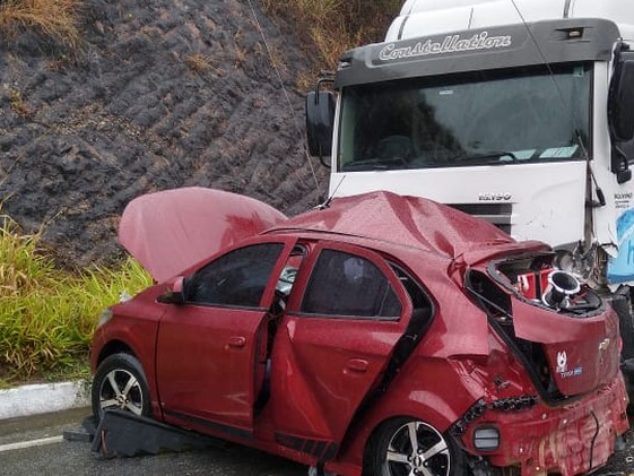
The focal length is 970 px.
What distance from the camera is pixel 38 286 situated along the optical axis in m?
9.24

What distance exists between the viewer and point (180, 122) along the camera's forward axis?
39.9ft

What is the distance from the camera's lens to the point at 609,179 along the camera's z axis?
19.8ft

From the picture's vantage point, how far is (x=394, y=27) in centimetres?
760

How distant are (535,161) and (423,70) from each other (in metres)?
1.10

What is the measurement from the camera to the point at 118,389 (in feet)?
21.3

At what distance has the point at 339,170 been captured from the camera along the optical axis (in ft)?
23.6

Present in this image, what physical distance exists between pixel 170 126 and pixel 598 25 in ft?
22.6

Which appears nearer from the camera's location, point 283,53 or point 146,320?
point 146,320

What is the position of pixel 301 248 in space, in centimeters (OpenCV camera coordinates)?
(-8, 6, 546)

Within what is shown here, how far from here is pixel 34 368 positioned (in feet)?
27.2

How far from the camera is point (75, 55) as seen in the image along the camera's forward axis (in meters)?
11.8

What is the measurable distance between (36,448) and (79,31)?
6.71 metres

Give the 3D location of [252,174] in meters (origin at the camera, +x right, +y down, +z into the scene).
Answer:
(-0.77, -0.78, 12.43)

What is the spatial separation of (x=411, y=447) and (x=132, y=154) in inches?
292

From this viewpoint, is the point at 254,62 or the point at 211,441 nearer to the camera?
the point at 211,441

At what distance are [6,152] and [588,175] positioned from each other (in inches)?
266

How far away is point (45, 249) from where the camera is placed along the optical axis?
10301mm

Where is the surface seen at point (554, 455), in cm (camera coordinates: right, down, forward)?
(117, 107, 465)

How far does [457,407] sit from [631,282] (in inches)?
80.6

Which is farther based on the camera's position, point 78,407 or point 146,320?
point 78,407

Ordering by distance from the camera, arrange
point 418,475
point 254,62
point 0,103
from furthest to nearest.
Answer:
point 254,62, point 0,103, point 418,475

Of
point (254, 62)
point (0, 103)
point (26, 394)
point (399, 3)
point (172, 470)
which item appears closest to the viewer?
point (172, 470)
